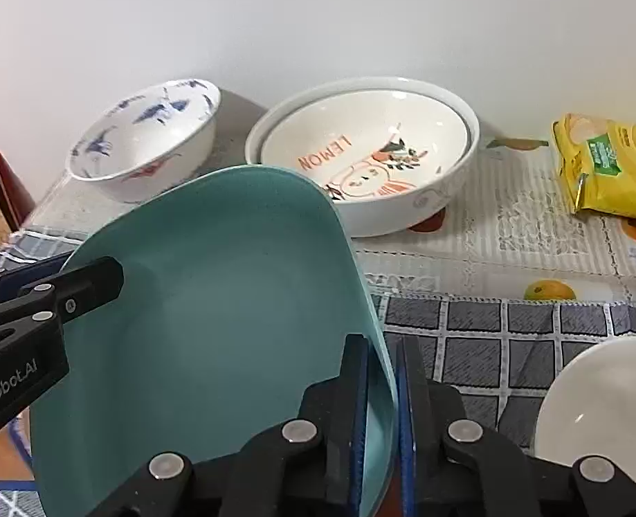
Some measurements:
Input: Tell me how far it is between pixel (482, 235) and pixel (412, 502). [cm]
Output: 30 cm
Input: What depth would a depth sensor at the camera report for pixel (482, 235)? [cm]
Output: 33 cm
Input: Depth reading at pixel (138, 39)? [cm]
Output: 44 cm
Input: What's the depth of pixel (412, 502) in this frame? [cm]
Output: 6 cm
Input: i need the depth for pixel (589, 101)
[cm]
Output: 36 cm
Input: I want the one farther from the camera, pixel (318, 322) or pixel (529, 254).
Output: pixel (529, 254)
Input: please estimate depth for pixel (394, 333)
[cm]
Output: 29 cm
